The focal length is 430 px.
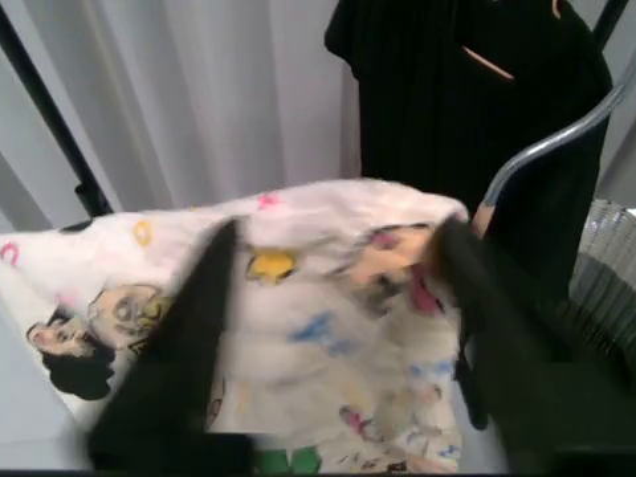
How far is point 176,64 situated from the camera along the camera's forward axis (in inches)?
38.20

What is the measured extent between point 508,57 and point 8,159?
1.232m

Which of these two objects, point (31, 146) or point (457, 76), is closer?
point (457, 76)

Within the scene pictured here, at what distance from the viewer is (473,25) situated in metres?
0.510

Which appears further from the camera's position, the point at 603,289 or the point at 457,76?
the point at 603,289

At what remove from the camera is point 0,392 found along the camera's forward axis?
1.126 metres

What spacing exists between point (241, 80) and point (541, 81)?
69.8cm

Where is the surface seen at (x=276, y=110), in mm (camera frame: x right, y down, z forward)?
(-105, -321, 1078)

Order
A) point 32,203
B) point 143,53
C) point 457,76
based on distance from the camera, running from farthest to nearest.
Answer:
point 32,203, point 143,53, point 457,76

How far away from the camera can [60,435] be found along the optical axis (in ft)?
3.422

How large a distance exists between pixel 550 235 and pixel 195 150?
916 mm

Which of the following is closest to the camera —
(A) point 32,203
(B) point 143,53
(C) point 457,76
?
(C) point 457,76

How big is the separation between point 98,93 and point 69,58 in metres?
0.097

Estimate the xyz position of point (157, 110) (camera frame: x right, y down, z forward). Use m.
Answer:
(-0.403, -0.321, 1.064)

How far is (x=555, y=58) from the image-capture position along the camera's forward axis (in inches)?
18.55

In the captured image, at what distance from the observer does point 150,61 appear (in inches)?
37.84

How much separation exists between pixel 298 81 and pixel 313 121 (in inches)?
4.78

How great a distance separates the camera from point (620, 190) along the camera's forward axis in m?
1.504

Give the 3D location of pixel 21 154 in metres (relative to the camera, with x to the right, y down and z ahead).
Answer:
(-0.792, -0.226, 1.117)

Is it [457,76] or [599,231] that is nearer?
[457,76]

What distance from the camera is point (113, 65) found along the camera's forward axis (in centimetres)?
96.9

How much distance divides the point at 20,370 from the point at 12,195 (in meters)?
0.503

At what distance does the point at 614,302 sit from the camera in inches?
41.18
